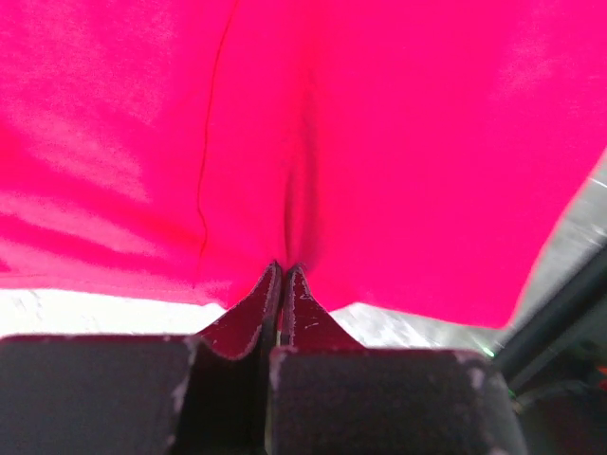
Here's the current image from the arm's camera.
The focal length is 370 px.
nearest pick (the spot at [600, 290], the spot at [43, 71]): The spot at [43, 71]
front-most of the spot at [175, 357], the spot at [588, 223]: The spot at [175, 357]
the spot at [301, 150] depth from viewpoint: 15.0 centimetres
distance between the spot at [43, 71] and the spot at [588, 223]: 23.4 centimetres
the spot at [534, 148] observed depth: 14.7 centimetres
